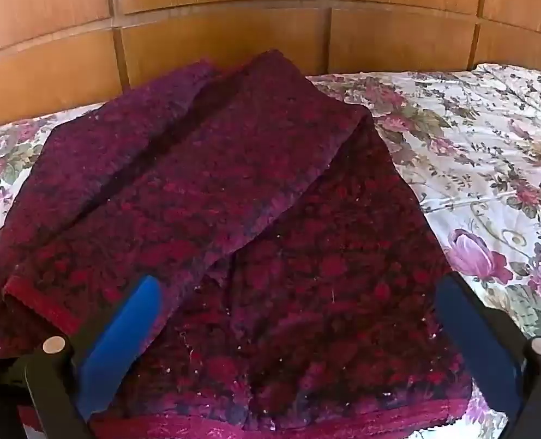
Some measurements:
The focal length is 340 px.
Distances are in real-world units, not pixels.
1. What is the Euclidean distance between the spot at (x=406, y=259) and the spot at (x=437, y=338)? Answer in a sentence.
The Euclidean distance from the spot at (x=406, y=259) to the spot at (x=437, y=338) measures 73 millimeters.
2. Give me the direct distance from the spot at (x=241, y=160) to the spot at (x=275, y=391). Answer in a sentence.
As the crow flies, the spot at (x=241, y=160) to the spot at (x=275, y=391) is 208 millimeters.
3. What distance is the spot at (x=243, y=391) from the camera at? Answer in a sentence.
In camera coordinates, the spot at (x=243, y=391) has a depth of 154 millimeters.
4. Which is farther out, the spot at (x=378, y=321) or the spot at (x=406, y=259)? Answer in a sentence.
Between the spot at (x=378, y=321) and the spot at (x=406, y=259), the more distant from the lens is the spot at (x=406, y=259).
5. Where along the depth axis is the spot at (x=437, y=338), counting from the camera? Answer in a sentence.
The image puts the spot at (x=437, y=338) at a depth of 166 millimeters.
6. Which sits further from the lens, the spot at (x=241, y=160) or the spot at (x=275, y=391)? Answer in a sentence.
Of the spot at (x=275, y=391) and the spot at (x=241, y=160), the one with the larger depth is the spot at (x=241, y=160).
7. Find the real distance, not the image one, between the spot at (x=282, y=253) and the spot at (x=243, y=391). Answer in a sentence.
The estimated distance from the spot at (x=243, y=391) to the spot at (x=282, y=253) is 113 millimeters.
